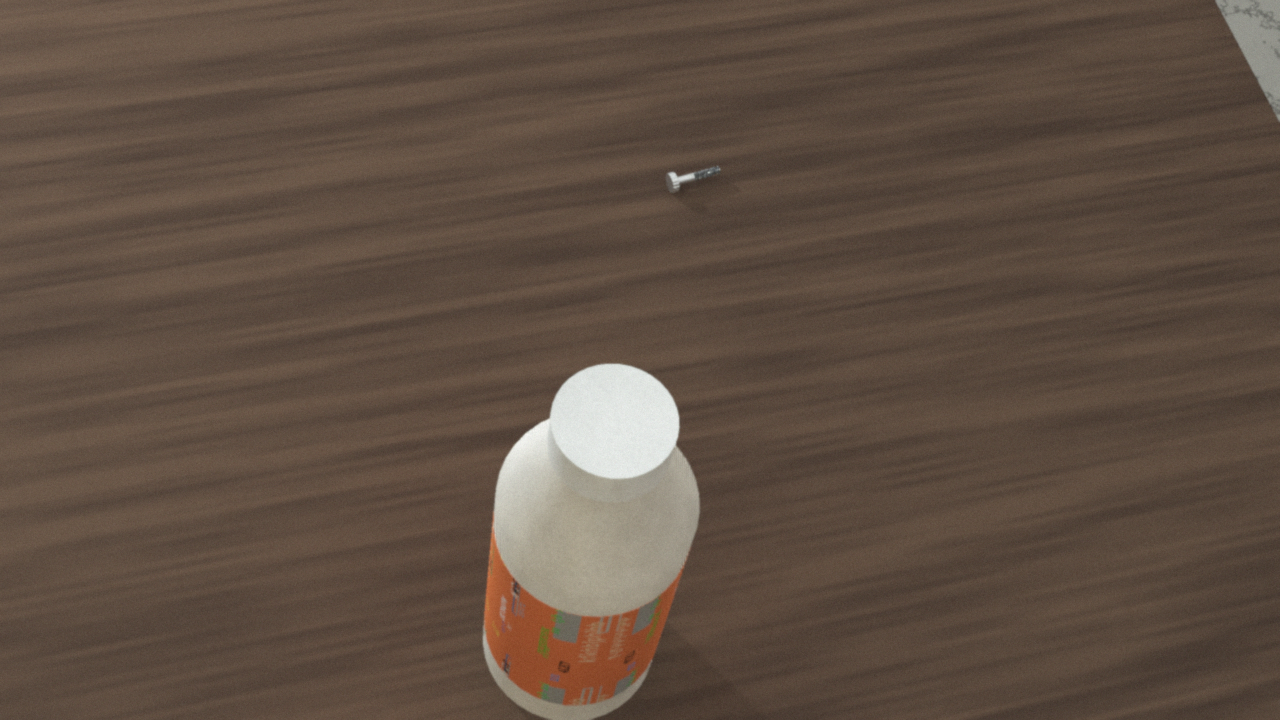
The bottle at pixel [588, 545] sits forty-two centimetres from the camera.
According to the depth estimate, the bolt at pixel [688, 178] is sixty-one centimetres from the camera.
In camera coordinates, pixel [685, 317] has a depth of fifty-eight centimetres.
